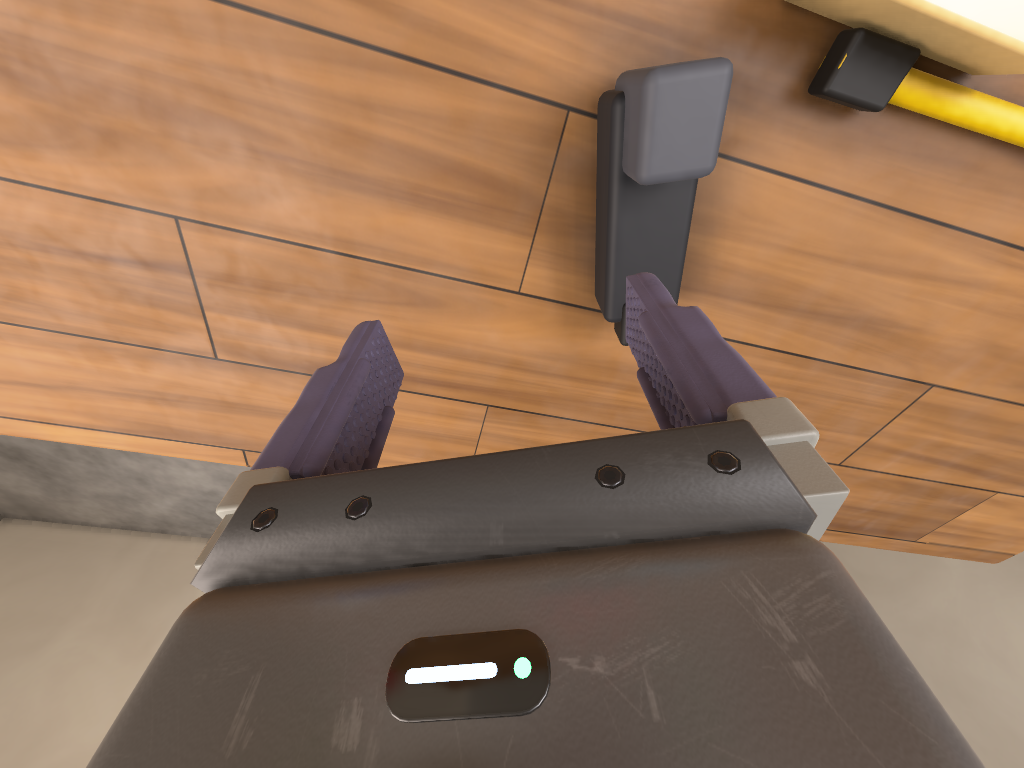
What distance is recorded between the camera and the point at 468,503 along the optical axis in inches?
2.44

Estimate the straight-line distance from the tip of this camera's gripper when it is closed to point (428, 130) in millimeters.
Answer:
159

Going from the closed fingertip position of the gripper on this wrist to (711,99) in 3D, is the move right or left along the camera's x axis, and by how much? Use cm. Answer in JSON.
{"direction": "right", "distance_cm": 8.7}

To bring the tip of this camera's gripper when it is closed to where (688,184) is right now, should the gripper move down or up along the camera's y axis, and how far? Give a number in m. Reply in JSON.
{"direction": "up", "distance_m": 0.088}

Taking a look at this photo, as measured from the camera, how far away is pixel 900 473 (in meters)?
0.443

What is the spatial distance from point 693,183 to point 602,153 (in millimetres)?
54

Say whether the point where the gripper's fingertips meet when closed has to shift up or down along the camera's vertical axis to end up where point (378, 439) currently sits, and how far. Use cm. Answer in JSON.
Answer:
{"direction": "down", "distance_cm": 4.1}

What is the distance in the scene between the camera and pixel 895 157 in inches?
9.47

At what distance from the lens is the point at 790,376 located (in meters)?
0.350

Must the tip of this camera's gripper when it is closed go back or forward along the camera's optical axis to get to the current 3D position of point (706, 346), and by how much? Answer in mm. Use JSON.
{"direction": "back", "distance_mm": 55}

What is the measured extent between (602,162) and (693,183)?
5.2cm

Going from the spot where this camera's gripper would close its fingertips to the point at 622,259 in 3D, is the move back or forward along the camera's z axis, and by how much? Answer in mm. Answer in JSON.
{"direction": "forward", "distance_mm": 81}

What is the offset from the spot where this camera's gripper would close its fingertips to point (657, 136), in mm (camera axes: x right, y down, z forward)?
(67, -88, 16)

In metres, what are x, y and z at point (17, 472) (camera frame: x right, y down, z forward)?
(-2.100, 0.376, 1.599)

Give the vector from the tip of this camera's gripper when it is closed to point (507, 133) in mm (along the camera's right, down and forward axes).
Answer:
(0, -130, 77)

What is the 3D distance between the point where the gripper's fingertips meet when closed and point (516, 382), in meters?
0.198

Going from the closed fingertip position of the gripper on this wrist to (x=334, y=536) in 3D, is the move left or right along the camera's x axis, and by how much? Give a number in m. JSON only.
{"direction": "left", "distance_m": 0.027}

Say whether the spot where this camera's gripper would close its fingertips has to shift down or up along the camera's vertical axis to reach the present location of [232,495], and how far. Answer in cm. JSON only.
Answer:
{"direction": "down", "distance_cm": 4.7}

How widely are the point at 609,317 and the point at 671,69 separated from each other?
0.438ft

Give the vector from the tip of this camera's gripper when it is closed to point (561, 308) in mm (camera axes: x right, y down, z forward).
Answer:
(42, -39, 151)
